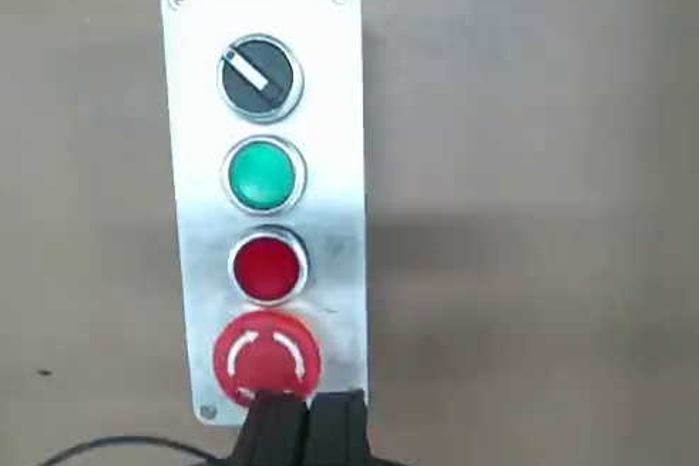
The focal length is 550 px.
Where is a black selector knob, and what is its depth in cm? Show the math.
Position in the image: (259, 70)
Endpoints: (228, 47), (291, 109)
Size in the image = sqrt((291 - 228)^2 + (109 - 47)^2) = 88 px
Actual size: about 2.9 cm
Distance from the camera = focal length * actual size / size in the image = 550 * 2.9 / 88 = 18.1 cm
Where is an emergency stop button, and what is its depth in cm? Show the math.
Position in the image: (265, 352)
Endpoints: (214, 364), (317, 349)
Size in the image = sqrt((317 - 214)^2 + (364 - 349)^2) = 104 px
Actual size: about 3.6 cm
Distance from the camera = focal length * actual size / size in the image = 550 * 3.6 / 104 = 19.0 cm
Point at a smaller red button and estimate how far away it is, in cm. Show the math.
Position in the image: (269, 264)
Endpoints: (240, 289), (299, 242)
Size in the image = sqrt((299 - 240)^2 + (289 - 242)^2) = 75 px
Actual size: about 2.7 cm
Distance from the camera = focal length * actual size / size in the image = 550 * 2.7 / 75 = 19.8 cm
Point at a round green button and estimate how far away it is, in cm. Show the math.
Position in the image: (262, 174)
Endpoints: (245, 144), (277, 206)
Size in the image = sqrt((277 - 245)^2 + (206 - 144)^2) = 70 px
Actual size: about 2.4 cm
Distance from the camera = focal length * actual size / size in the image = 550 * 2.4 / 70 = 18.9 cm
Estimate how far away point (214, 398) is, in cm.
21.6
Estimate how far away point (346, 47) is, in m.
0.194
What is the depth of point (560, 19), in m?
0.253
